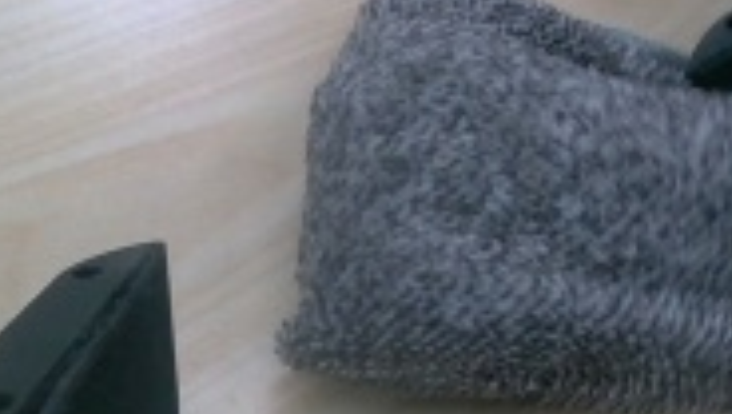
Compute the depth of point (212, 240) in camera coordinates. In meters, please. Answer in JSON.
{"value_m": 0.177}
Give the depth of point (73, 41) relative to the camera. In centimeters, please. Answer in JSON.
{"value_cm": 20.7}
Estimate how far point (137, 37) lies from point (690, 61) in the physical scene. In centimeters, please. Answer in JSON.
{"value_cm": 12.6}
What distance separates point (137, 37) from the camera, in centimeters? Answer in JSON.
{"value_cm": 21.0}
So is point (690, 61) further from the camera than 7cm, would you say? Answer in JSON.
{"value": true}
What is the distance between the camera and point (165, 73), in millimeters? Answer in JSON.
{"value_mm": 204}
